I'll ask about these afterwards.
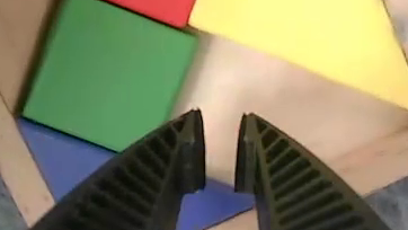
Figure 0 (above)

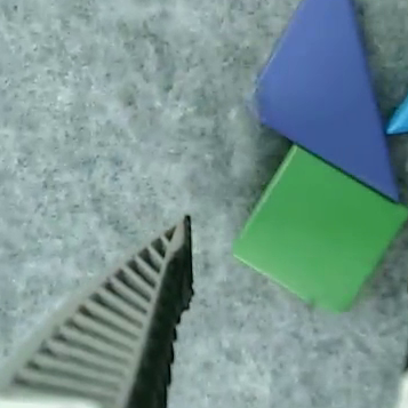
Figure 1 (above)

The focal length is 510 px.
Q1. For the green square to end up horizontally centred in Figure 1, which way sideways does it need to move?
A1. left

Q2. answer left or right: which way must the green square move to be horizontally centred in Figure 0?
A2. right

